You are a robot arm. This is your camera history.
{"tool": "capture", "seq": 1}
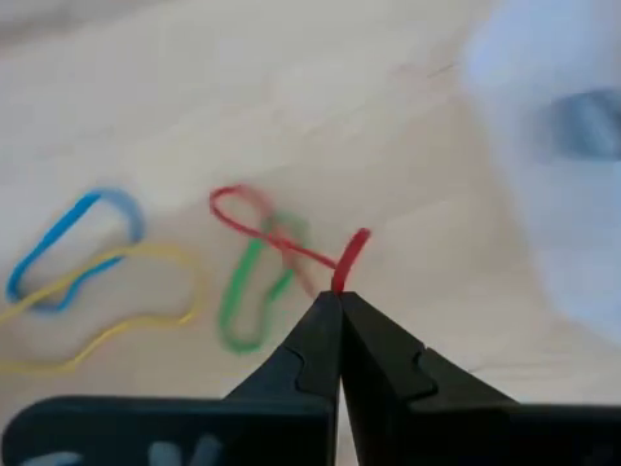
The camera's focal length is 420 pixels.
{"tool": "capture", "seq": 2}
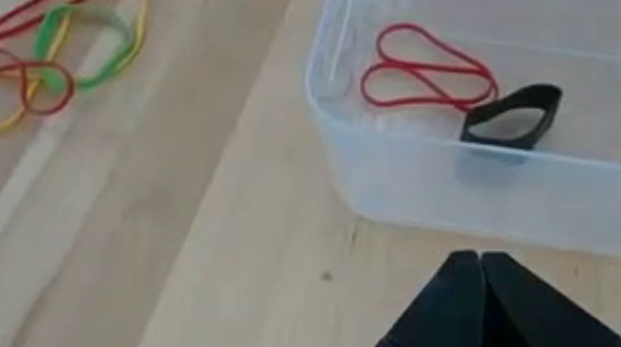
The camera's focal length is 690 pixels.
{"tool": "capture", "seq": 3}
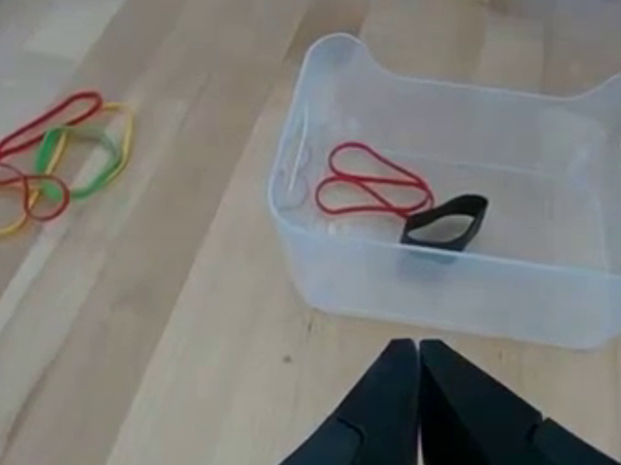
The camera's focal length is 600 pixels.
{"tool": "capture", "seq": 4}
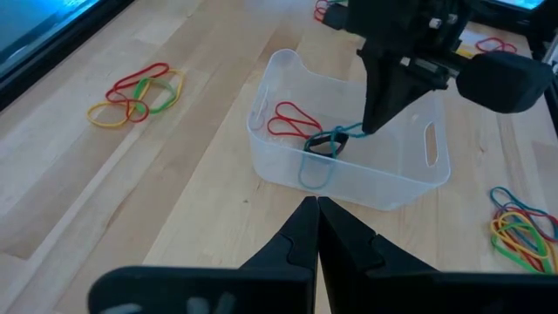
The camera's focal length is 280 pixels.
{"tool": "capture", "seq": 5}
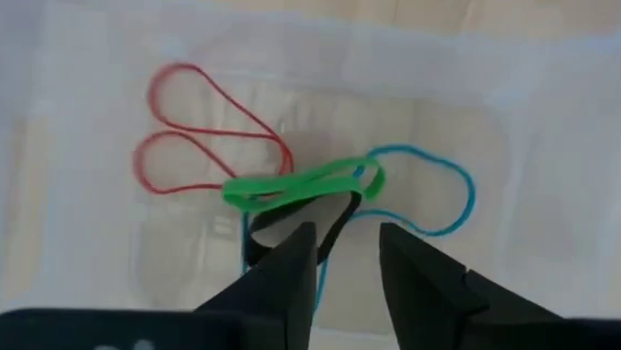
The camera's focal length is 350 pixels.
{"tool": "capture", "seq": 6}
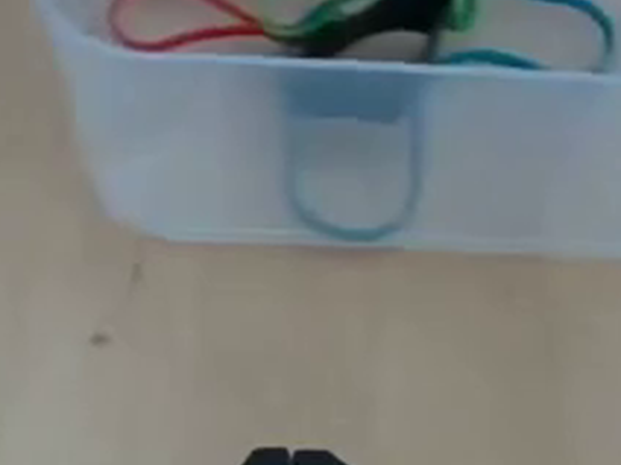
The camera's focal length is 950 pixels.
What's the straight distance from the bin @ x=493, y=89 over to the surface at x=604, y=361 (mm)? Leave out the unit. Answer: 94
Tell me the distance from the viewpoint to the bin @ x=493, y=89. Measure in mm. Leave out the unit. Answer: 204
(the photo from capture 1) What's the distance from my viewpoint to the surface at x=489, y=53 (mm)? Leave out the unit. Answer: 232
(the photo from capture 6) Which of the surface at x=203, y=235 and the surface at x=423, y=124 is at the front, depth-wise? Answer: surface at x=423, y=124
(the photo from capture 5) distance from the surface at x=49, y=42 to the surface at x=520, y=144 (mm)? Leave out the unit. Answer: 224
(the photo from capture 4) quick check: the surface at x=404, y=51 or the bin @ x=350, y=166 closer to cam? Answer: surface at x=404, y=51
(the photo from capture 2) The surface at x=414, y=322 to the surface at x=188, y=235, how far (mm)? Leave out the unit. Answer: 253
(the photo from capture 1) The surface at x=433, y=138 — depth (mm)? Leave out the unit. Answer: 230
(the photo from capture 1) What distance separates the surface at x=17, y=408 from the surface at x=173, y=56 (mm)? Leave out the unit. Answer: 191
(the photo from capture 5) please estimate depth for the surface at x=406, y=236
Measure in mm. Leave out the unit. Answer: 93
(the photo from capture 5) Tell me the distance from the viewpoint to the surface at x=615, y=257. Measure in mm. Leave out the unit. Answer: 174
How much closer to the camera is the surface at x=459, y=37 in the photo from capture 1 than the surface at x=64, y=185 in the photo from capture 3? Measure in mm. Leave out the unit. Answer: 143
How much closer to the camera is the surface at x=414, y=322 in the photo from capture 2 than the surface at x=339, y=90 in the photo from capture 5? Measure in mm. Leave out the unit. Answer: 84
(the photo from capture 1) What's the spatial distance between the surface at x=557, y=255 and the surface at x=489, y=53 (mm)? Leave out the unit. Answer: 120
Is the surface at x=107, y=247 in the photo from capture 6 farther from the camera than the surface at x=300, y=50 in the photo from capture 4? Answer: no
